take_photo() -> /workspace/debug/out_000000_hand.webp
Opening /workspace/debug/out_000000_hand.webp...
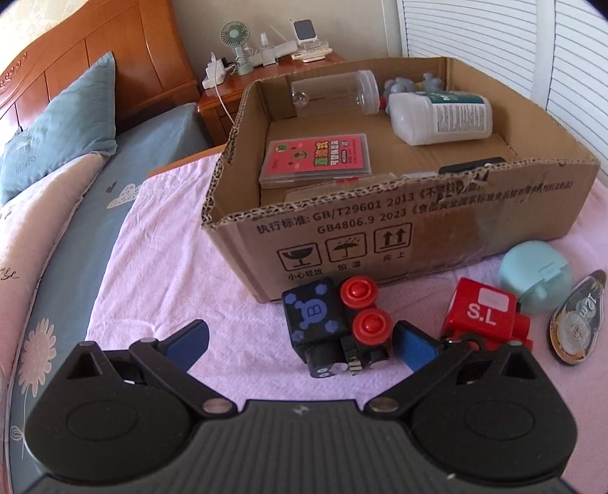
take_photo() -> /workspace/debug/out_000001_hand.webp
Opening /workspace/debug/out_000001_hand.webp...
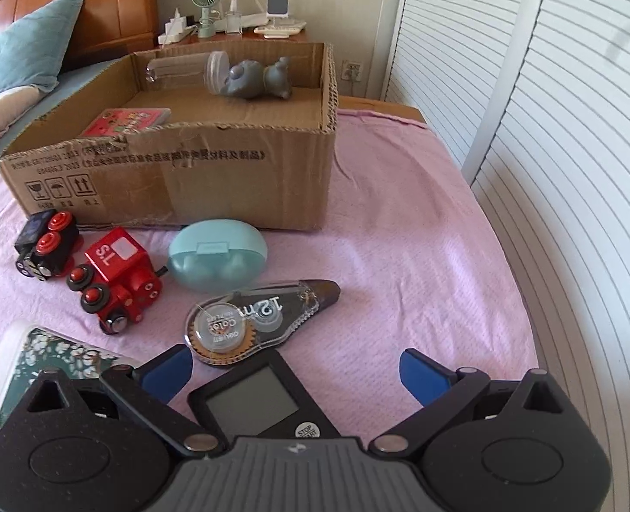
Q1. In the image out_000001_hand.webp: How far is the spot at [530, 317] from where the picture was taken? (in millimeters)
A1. 390 mm

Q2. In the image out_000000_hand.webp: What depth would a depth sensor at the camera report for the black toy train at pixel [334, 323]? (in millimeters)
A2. 134 mm

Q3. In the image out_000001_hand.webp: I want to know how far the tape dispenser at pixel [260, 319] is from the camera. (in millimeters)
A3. 162 mm

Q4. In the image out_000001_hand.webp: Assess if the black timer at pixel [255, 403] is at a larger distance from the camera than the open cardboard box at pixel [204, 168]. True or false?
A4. false

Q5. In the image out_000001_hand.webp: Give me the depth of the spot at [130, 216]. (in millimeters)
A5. 196 mm

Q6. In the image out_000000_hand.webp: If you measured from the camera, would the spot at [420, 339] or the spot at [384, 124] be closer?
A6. the spot at [420, 339]

